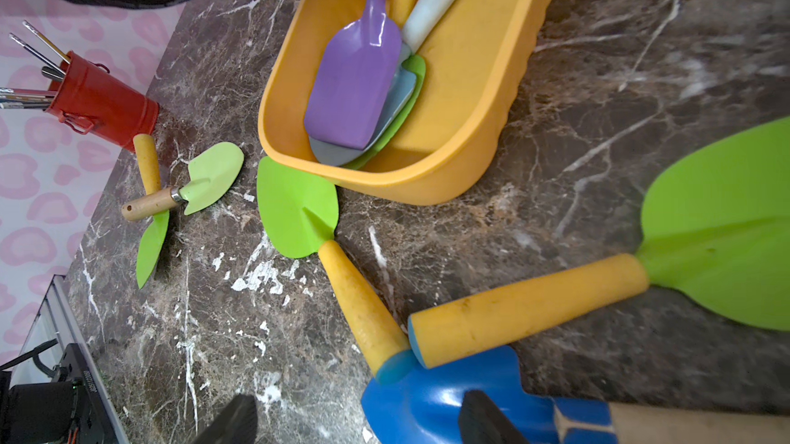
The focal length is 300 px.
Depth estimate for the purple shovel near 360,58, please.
The camera is 22.2 cm from the purple shovel near 360,58.

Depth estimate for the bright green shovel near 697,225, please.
The camera is 12.9 cm from the bright green shovel near 697,225.

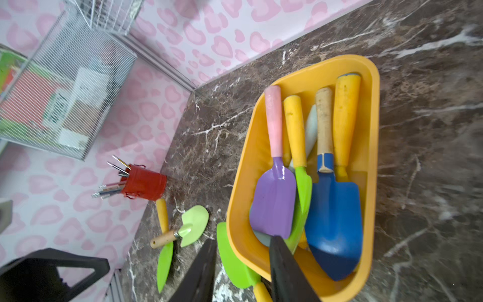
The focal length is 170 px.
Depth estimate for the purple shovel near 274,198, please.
The camera is 23.6 cm from the purple shovel near 274,198.

